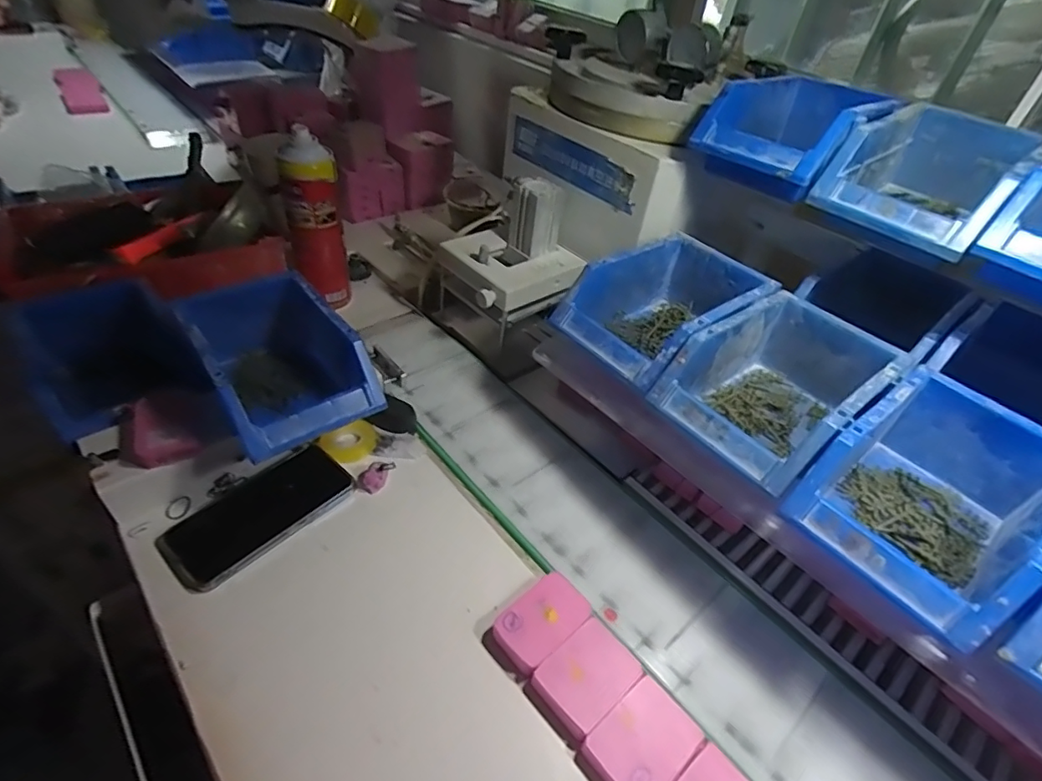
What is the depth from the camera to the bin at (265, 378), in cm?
49.5
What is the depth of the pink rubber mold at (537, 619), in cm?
41.9
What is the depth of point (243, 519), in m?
0.464
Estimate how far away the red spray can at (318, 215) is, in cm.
66.9
